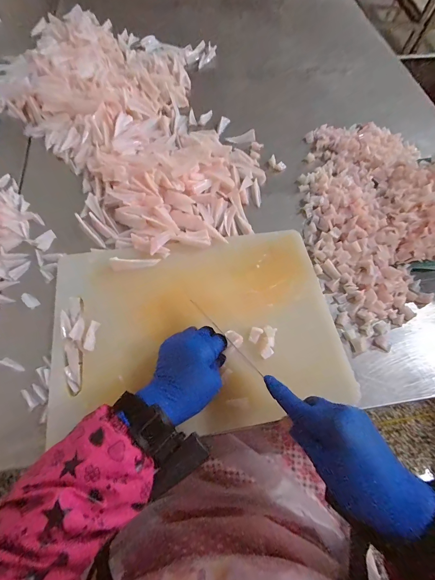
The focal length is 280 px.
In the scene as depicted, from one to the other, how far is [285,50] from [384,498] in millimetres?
952

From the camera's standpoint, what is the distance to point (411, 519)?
0.226 metres

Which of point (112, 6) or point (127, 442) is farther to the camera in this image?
point (112, 6)

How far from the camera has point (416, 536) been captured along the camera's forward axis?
220 mm

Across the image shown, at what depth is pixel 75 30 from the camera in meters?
0.657

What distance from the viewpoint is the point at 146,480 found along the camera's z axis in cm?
26.0

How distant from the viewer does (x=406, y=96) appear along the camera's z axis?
669 mm

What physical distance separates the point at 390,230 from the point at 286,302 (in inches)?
8.29

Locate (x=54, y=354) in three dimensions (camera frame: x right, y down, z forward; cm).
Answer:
(-21.0, 8.3, 36.5)

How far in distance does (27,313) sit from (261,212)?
15.68 inches

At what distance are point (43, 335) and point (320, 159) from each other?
573mm

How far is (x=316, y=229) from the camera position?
476mm

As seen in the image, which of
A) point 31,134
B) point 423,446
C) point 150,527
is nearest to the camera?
point 150,527

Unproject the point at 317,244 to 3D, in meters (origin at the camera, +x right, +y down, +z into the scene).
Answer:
(0.165, -0.075, 0.468)

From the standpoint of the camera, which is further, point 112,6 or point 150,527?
point 112,6

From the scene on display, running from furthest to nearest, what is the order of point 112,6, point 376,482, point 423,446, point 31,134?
point 423,446
point 112,6
point 31,134
point 376,482

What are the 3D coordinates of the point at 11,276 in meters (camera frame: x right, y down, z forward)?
(-0.301, -0.021, 0.412)

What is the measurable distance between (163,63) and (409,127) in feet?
1.935

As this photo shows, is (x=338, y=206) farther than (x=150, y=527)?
Yes

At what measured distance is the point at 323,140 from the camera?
0.568 metres

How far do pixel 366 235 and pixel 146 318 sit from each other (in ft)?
1.204

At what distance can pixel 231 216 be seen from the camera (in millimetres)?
475

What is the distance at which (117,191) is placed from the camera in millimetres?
459
